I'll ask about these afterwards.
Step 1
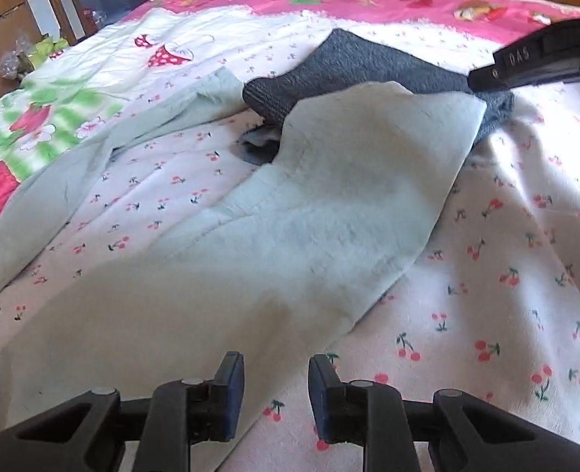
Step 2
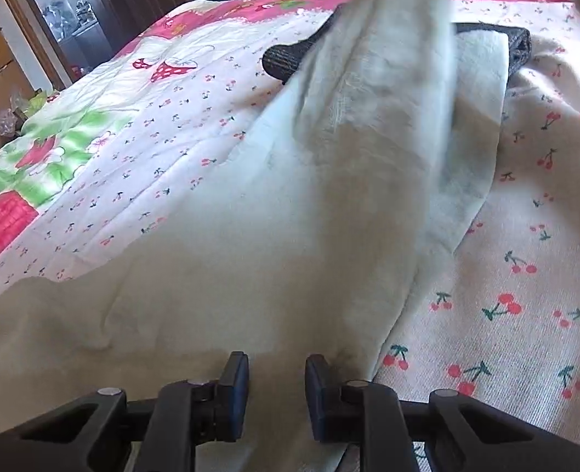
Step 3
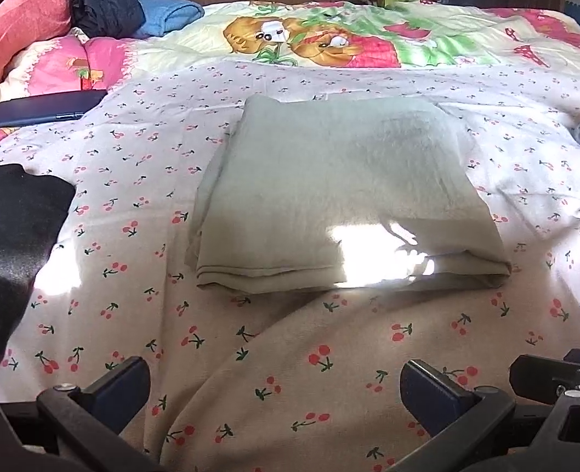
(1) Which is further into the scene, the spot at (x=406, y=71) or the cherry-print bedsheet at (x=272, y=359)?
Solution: the spot at (x=406, y=71)
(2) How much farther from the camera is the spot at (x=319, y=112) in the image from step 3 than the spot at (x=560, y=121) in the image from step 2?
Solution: 0.136 m
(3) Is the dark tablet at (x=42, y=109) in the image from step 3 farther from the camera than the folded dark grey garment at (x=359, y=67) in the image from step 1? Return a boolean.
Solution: true
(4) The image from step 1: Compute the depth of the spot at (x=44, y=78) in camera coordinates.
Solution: approximately 0.778 m
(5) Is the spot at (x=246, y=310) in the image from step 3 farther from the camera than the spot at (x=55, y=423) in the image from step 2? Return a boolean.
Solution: true
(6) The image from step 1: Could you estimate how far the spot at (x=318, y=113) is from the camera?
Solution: approximately 0.321 m
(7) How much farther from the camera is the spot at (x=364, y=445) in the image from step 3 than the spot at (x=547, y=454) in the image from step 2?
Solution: 0.114 m
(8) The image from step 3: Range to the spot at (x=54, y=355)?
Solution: approximately 0.232 m
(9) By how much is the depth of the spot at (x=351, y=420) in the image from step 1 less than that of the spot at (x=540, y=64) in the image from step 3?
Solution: 0.545 m
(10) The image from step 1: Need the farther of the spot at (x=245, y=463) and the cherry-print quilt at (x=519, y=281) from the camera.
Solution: the cherry-print quilt at (x=519, y=281)
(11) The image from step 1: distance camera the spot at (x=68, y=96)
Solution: approximately 0.606 m
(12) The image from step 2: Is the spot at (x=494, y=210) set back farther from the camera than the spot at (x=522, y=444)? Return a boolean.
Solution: true
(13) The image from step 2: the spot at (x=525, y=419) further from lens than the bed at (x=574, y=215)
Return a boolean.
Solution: false
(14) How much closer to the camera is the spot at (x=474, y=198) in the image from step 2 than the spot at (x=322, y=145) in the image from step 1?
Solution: 0.097 m
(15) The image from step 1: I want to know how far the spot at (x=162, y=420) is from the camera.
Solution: approximately 0.075 m
